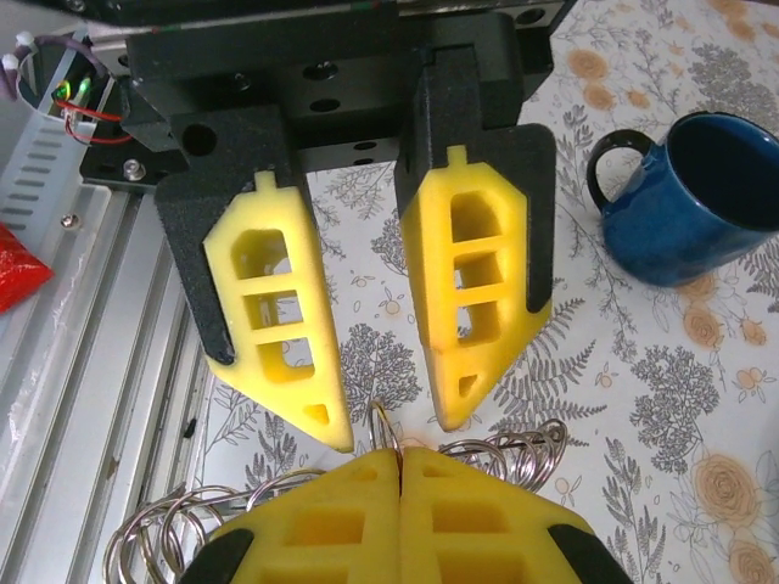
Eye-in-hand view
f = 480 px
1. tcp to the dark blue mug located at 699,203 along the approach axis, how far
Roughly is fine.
19 centimetres.
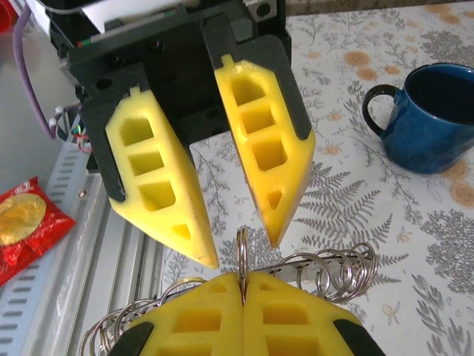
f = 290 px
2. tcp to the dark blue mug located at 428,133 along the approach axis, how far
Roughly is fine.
19 centimetres.
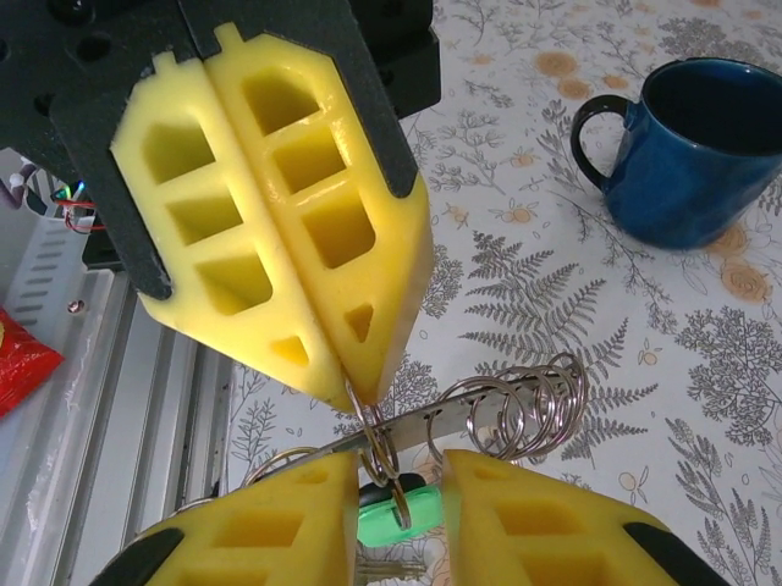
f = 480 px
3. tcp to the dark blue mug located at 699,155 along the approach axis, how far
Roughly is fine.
18 centimetres.
